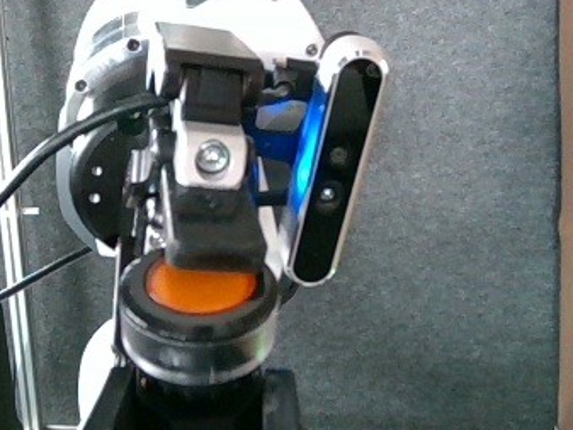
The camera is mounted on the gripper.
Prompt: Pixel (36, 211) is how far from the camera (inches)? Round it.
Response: 59 inches.

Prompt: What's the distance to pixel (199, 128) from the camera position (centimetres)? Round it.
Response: 16 centimetres.

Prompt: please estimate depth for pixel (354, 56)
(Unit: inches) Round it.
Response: 10 inches.

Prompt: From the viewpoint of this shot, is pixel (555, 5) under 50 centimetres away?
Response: No.

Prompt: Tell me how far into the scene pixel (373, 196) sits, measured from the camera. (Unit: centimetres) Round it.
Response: 144 centimetres.

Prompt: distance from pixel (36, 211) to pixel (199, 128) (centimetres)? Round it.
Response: 144 centimetres.

